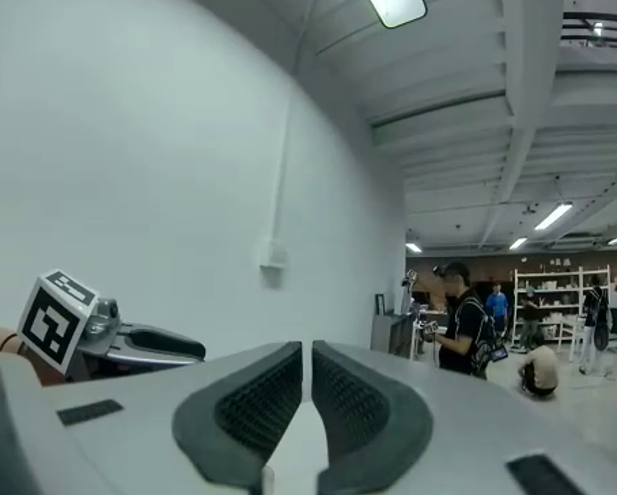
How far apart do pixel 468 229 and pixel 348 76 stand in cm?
404.9

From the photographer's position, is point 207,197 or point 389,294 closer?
point 207,197

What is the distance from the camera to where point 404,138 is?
1394mm

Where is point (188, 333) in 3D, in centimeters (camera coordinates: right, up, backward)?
(-30.6, -22.2, -46.0)

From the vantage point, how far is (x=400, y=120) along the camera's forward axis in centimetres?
140.9

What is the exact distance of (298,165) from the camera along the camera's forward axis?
798mm

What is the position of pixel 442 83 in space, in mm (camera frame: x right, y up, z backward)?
(883, 1068, -989)

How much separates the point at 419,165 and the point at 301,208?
6.272 ft

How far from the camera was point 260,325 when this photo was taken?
644mm

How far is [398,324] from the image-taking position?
1.496m

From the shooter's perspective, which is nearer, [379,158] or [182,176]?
[182,176]

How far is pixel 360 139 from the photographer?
1.321 metres

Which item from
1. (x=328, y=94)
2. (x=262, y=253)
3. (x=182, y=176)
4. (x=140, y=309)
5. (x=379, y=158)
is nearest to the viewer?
(x=140, y=309)

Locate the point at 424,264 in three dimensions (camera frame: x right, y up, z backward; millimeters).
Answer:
(2967, -443, -4863)

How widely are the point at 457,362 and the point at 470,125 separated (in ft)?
5.486

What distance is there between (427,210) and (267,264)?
3351mm

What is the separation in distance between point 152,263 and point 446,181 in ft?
9.508

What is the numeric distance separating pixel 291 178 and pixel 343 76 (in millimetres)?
948

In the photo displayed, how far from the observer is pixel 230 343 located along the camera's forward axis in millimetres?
554

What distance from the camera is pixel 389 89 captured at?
1.134 metres

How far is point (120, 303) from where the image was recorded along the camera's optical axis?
1.120ft

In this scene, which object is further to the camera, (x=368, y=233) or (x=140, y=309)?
(x=368, y=233)

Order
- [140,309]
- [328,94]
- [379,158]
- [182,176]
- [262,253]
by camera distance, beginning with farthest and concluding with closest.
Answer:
[379,158]
[328,94]
[262,253]
[182,176]
[140,309]
